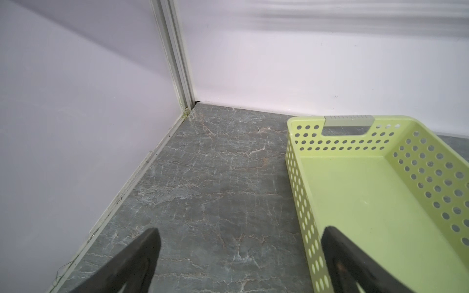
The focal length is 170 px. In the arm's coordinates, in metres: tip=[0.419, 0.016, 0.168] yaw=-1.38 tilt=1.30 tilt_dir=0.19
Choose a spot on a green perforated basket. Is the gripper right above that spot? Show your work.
Green perforated basket: at (299, 203)
Spot straight below the gripper: (238, 290)
Gap right in the picture ≈ 0.088 m
Gap up in the picture ≈ 0.084 m
Picture right, in the arm's axes = (cos(yaw), sin(yaw)) = (cos(-1.38), sin(-1.38)) = (0.190, -0.982)
Picture up, in the arm's axes = (-sin(yaw), cos(yaw)) = (0.982, 0.190)
Move = gap right · picture right + gap up · picture up = 0.088 · (0.190, -0.982) + 0.084 · (0.982, 0.190) = (0.099, -0.070) m
New position = tip + move = (0.419, 0.016) + (0.099, -0.070) = (0.518, -0.054) m
Distance to move = √(0.099² + (-0.070)²) = 0.121 m
Lined up (within 0.02 m)? 0.121 ≥ 0.02, so no
